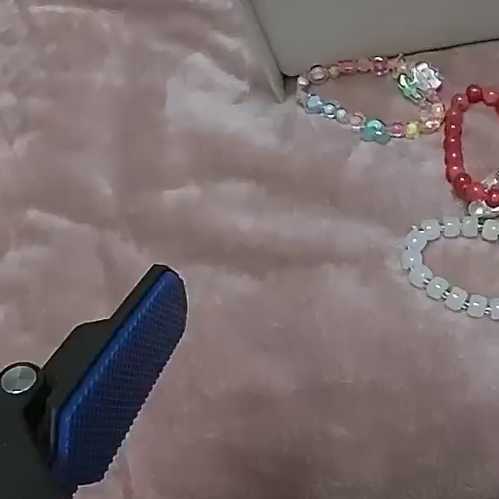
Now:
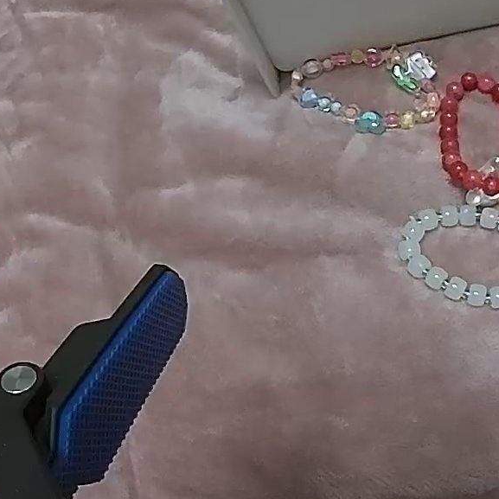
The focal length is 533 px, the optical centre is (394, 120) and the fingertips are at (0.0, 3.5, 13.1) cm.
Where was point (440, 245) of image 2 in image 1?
[442, 256]
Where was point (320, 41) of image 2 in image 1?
[329, 49]
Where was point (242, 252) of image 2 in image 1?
[244, 257]
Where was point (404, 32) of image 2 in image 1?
[412, 42]
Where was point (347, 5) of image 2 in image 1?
[356, 14]
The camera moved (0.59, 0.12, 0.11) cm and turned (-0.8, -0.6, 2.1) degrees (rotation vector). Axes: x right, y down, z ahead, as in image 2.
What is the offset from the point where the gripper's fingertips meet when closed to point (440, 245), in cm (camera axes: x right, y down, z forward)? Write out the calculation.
Same point in image 1: (442, 256)
Lens distortion: small
Corrected for the turn = (442, 256) rotated by (0.8, 0.6, -2.1) degrees = (452, 246)
Parallax in x = 452 − 440 = 12 px
Pixels from centre = 452 − 394 = 58 px
Depth = (focal length × move right − pixels from centre × move ahead) / parallax = (533 × 0.59 − 58 × 0.11) / 12 = (314.47 − 6.38) / 12 = 308.09 / 12 = 25.7 cm
Right of the camera ≈ 2.3 cm
Down from the camera ≈ 6.2 cm
Offset = (right, down, depth) − fingertips = (2.3, 6.2, 25.7) − (0.0, 3.5, 13.1) = (2.3, 2.7, 12.6) cm
Would closing now pinch that exact spot? no
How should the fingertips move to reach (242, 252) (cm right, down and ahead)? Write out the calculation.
Same point in image 1: (244, 257)
Lens distortion: noticeable, but triangulation still works here
Corrected for the turn = (244, 257) rotated by (0.8, 0.6, -2.1) degrees = (255, 254)
Parallax in x = 255 − 242 = 13 px
Pixels from centre = 255 − 394 = -139 px
Depth = (focal length × move right − pixels from centre × move ahead) / parallax = (533 × 0.59 − (-139) × 0.11) / 13 = (314.47 − (-15.29)) / 13 = 329.76 / 13 = 25.4 cm
Right of the camera ≈ -7.6 cm
Down from the camera ≈ 6.6 cm
Offset = (right, down, depth) − fingertips = (-7.6, 6.6, 25.4) − (0.0, 3.5, 13.1) = (-7.6, 3.1, 12.3) cm
Would closing now pinch that exact spot? no
